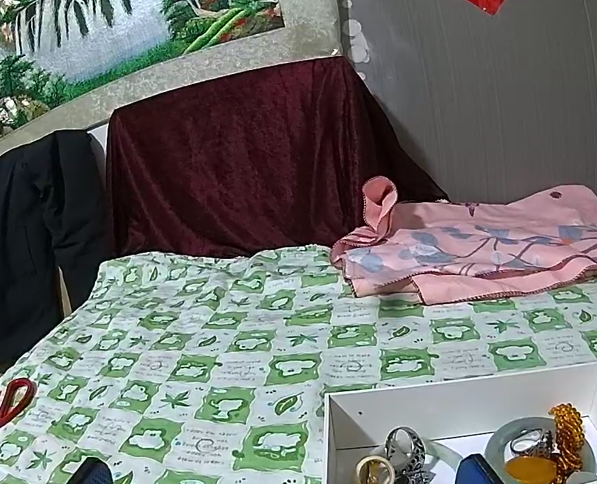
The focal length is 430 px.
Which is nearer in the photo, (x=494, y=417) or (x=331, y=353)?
(x=494, y=417)

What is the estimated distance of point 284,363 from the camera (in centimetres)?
35.0

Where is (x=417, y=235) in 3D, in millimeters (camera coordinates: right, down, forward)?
(156, -12, 549)

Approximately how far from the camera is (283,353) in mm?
366

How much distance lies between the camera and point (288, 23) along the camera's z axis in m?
0.730

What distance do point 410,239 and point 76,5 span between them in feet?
2.862

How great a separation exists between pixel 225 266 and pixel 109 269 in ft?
0.730

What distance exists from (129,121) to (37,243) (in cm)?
35.7

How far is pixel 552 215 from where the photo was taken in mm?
654

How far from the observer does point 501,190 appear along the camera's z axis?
782mm

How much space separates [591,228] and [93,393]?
2.177ft

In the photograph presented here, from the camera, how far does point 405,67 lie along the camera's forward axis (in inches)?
29.80

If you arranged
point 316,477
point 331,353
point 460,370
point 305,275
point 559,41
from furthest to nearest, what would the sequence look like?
point 559,41, point 305,275, point 331,353, point 460,370, point 316,477

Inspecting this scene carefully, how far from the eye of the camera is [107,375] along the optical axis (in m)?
0.375

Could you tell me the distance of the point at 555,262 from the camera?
43.1 centimetres

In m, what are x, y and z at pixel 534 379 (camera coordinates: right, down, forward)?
(0.144, 0.075, 0.219)

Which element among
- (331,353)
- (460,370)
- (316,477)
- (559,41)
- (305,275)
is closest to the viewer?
(316,477)

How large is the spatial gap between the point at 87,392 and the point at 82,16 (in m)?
0.841

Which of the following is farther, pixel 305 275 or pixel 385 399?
pixel 305 275

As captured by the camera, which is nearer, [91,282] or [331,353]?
[331,353]

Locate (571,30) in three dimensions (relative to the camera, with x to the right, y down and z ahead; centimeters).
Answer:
(53.6, -46.5, 65.6)

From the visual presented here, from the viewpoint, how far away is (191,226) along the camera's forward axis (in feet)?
2.205

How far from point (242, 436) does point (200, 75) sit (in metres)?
0.717
